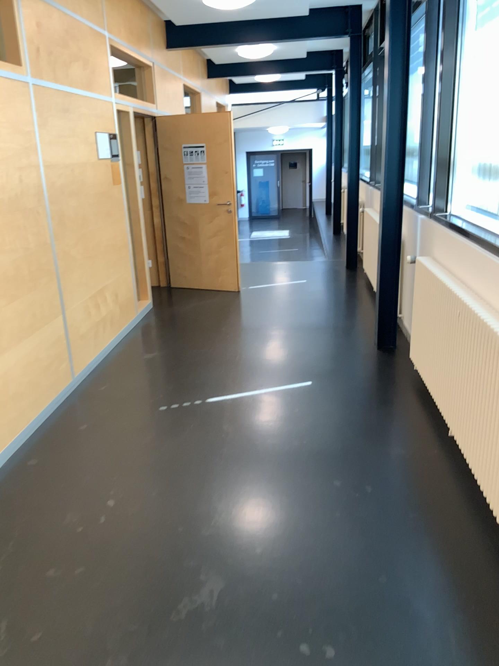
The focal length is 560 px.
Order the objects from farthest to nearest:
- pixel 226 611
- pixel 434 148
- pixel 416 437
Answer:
pixel 434 148
pixel 416 437
pixel 226 611

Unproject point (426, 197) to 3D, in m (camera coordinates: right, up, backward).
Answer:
(1.41, 1.01, -4.41)

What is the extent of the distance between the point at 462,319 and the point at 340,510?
1.10 metres

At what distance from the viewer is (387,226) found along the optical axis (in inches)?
167

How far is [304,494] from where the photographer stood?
268cm

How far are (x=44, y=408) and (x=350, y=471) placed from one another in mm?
1995

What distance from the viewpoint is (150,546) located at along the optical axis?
237cm

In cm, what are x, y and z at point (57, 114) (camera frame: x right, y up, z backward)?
(-130, 144, -379)

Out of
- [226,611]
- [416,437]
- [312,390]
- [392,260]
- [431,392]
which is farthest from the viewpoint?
[392,260]

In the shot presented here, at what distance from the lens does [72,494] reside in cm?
275

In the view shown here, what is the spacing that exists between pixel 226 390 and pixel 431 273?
5.14 ft

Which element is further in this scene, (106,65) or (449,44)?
(106,65)

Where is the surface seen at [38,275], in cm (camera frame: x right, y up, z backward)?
(-131, 31, -348)

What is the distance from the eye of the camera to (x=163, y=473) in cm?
291

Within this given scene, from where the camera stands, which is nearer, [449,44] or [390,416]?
[390,416]

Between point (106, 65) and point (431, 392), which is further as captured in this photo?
point (106, 65)

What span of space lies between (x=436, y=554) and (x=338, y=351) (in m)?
2.33

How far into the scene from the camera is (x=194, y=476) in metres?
2.88

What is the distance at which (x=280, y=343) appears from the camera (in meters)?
4.70

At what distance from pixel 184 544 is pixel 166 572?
0.58 ft

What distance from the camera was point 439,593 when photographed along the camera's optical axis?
6.77 ft

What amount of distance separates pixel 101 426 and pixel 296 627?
188 centimetres

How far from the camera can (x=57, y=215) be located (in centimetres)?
375
